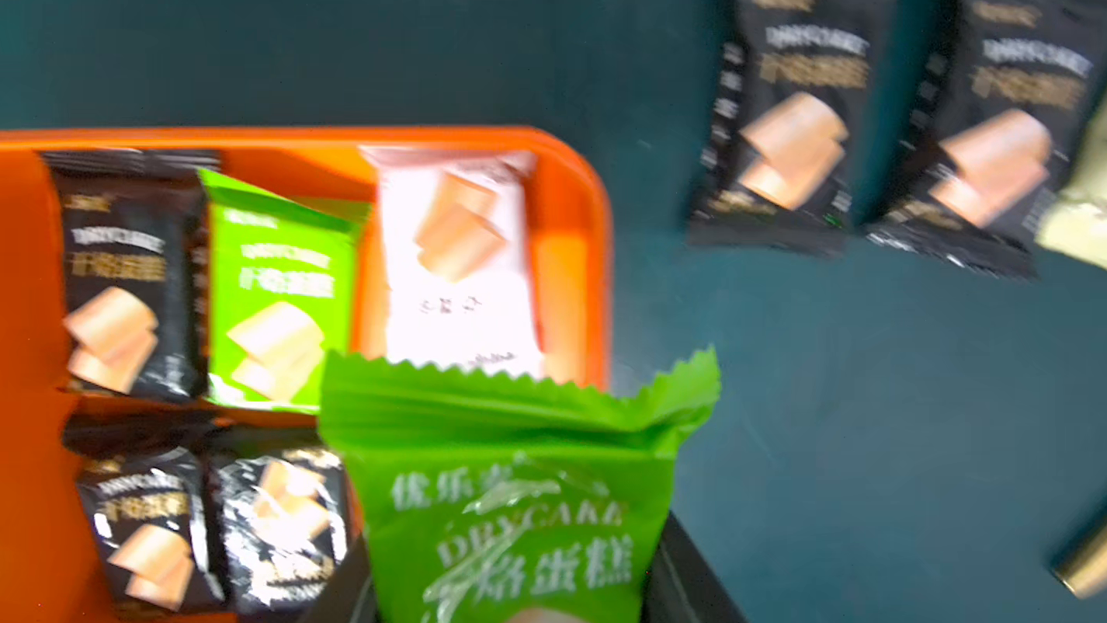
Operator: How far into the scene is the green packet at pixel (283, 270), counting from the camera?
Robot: Its depth is about 17.1 centimeters.
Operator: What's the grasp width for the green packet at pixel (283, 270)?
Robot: 4.7 centimeters or so.
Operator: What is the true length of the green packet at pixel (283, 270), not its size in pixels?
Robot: Roughly 6.9 centimeters at its longest.
